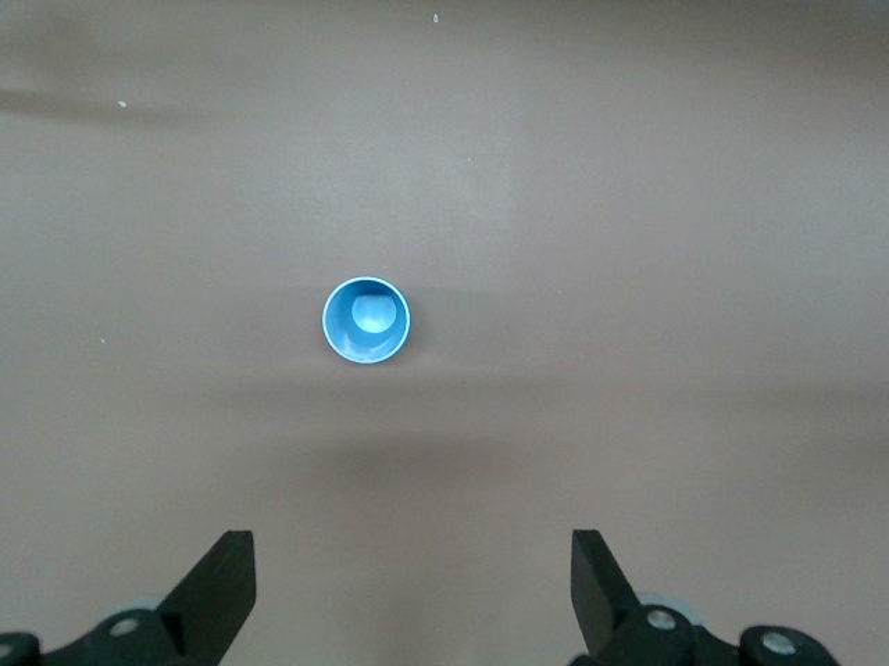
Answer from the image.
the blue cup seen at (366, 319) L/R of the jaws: Left.
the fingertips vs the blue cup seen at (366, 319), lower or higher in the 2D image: Lower.
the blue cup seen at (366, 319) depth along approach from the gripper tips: 43.0 centimeters.
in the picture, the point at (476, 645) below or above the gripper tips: Below.
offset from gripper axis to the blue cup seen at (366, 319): Left 8.1 centimeters; up 4.6 centimeters.
